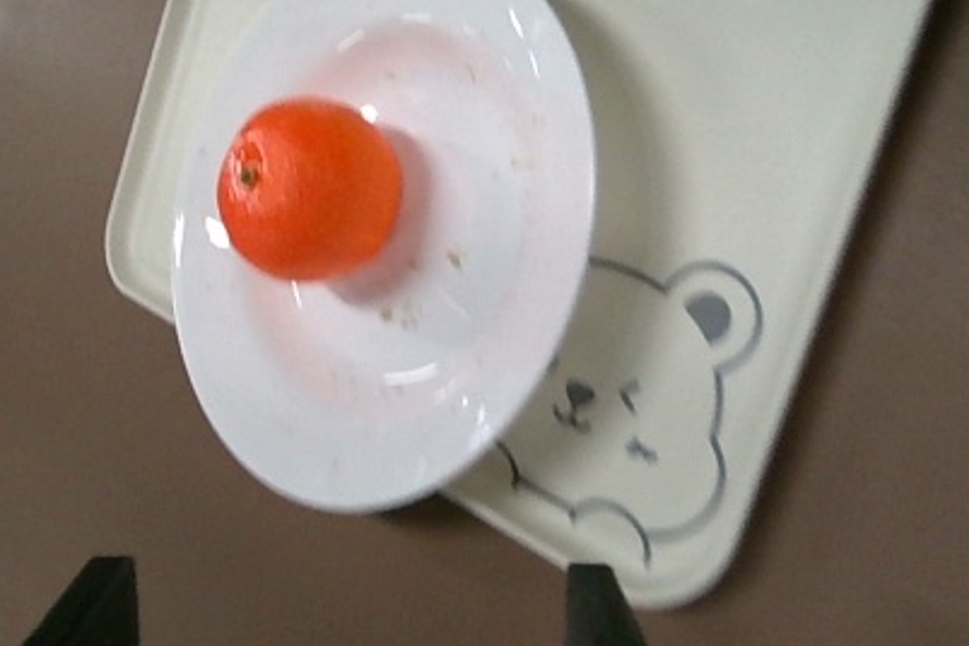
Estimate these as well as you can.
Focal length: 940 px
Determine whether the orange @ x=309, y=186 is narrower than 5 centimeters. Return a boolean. false
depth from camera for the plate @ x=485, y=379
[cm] Somewhere near 33.5 centimeters.
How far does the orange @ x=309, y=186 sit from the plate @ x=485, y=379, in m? It's about 0.096 meters.
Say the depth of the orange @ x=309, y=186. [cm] It's roughly 34.9 centimeters from the lens.
